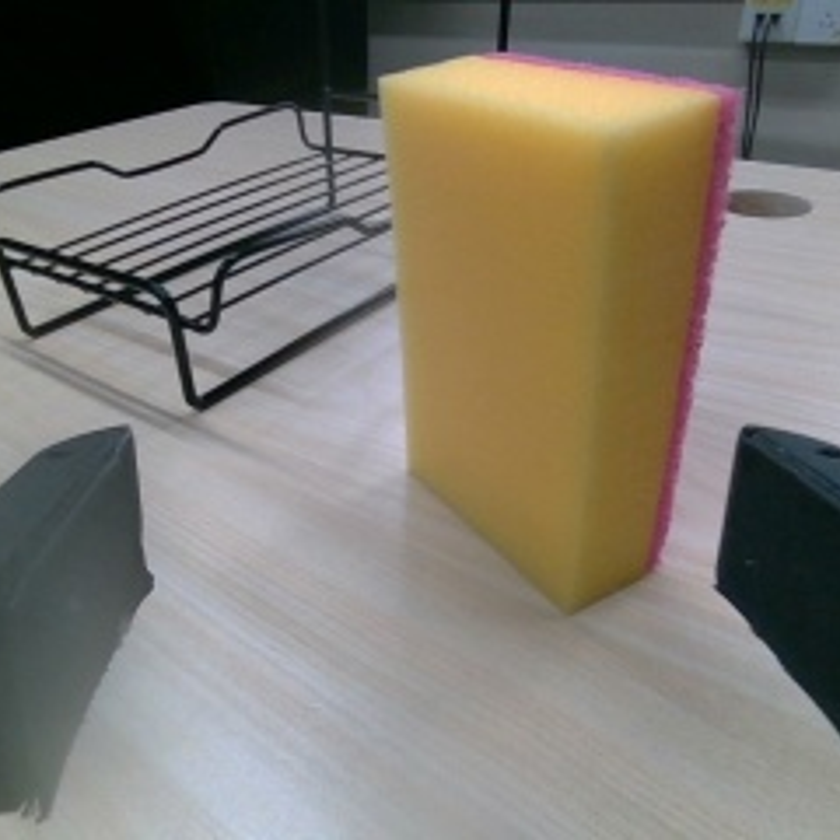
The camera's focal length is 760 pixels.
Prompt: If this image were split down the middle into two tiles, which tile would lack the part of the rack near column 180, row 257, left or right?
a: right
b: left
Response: a

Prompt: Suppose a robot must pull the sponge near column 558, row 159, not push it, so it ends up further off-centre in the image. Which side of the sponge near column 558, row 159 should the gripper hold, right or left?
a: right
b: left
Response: a

